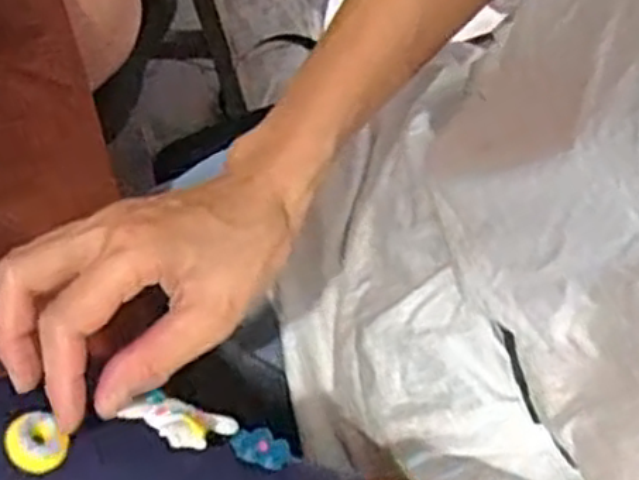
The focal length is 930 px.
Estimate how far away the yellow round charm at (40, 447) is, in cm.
37.0
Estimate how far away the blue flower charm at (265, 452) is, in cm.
39.7
